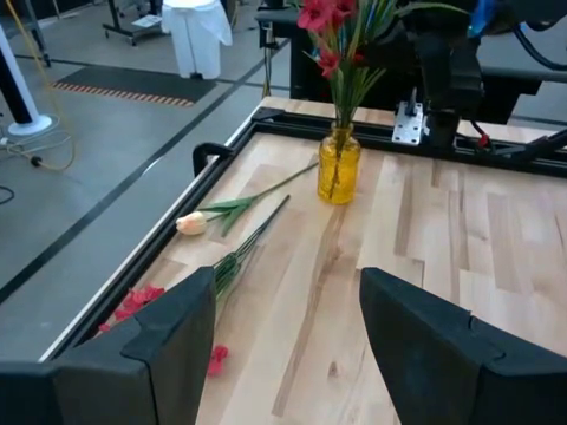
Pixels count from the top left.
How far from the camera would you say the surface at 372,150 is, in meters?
0.762 m
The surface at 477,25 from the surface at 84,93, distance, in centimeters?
336.5 cm
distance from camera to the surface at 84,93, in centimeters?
309.3 cm
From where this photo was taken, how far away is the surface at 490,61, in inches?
37.3 in
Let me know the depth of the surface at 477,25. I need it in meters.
0.421 m
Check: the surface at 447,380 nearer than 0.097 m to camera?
Yes
